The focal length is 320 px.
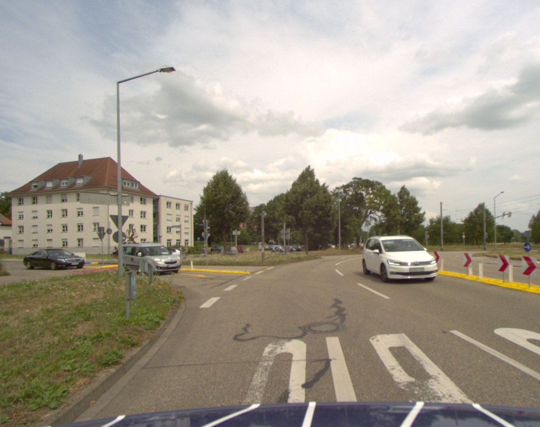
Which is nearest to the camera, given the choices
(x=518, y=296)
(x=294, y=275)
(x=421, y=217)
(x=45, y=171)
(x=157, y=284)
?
(x=518, y=296)

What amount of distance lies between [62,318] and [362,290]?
24.8 feet

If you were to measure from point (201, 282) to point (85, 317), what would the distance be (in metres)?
7.42

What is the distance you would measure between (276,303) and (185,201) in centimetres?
7219

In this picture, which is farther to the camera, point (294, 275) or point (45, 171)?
point (45, 171)

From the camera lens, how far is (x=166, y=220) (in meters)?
72.0

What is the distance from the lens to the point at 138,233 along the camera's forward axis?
6505 centimetres

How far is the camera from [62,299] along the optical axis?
999 cm

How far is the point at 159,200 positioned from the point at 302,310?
2697 inches

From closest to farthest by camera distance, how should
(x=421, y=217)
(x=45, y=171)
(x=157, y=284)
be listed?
(x=157, y=284) < (x=421, y=217) < (x=45, y=171)

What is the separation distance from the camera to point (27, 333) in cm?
643

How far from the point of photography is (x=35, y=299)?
10517mm

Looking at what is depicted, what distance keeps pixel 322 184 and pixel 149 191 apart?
39.7 m

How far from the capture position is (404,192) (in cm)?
5227

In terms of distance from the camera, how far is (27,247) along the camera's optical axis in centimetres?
6716

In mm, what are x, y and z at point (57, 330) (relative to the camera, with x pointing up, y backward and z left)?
(-2216, -6378, 3891)

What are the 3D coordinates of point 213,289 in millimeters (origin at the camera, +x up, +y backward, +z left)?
(-2895, -12281, 2053)

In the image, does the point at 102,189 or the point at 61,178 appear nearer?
the point at 102,189

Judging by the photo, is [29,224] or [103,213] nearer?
[103,213]

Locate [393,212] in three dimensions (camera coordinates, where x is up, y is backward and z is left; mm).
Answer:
(175, -49845, -20415)

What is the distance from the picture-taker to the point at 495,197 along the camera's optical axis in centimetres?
5299

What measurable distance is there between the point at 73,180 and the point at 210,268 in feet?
174

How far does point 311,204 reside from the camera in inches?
1577
